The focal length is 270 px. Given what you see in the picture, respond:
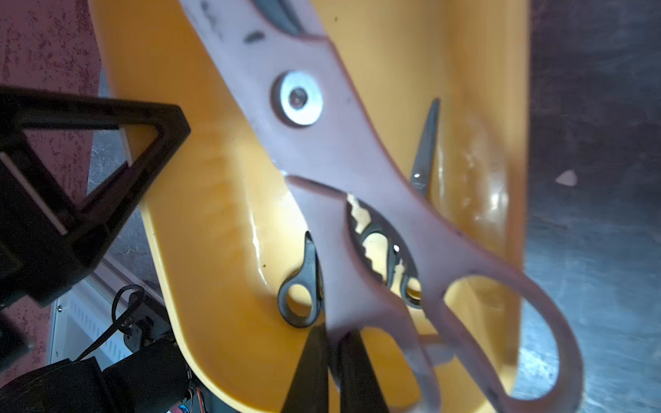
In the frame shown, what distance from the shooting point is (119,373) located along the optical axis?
0.246 m

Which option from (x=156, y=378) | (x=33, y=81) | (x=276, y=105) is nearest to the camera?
(x=276, y=105)

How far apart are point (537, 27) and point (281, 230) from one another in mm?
201

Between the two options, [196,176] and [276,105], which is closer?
[276,105]

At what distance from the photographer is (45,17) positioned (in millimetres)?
318

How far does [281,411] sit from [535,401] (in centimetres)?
9.0

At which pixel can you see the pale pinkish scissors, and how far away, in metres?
[327,149], 0.066 metres

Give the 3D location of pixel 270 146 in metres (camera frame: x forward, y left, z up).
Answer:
(0.066, 0.015, 0.014)

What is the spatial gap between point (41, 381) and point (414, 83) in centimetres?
32.7

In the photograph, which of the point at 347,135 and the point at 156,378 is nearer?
the point at 347,135

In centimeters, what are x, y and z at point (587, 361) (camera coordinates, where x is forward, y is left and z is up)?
(15.5, -14.4, -8.1)

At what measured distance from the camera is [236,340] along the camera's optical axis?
18.5 centimetres

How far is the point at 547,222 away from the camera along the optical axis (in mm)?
157

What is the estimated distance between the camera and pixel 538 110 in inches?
6.04

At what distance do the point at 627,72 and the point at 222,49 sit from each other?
198mm

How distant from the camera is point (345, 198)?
7.4 centimetres

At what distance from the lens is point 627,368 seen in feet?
0.484

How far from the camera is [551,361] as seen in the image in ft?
0.526
